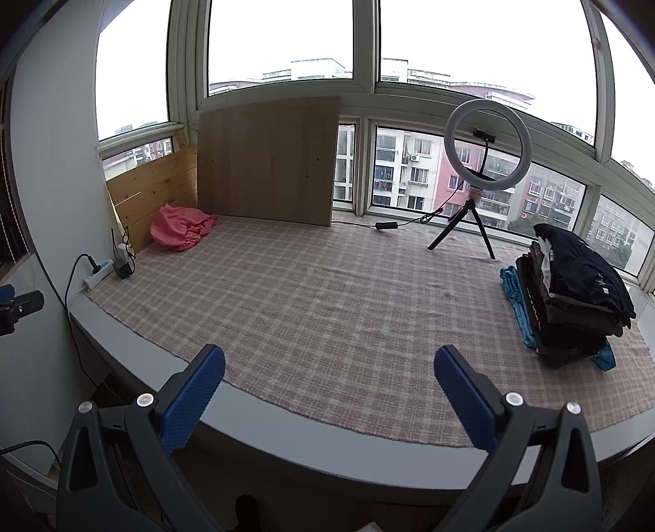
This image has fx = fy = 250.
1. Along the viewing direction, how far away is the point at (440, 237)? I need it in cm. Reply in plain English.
From the viewpoint of this photo, the point at (440, 237) is 65.1cm away.
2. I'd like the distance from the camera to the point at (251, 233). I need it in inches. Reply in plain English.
The distance from the camera to the point at (251, 233) is 28.9in.
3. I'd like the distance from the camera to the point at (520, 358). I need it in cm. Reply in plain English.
Along the camera's viewing axis, the point at (520, 358) is 35.4cm out.
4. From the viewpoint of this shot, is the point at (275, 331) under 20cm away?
No.
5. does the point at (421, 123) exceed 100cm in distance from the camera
No.
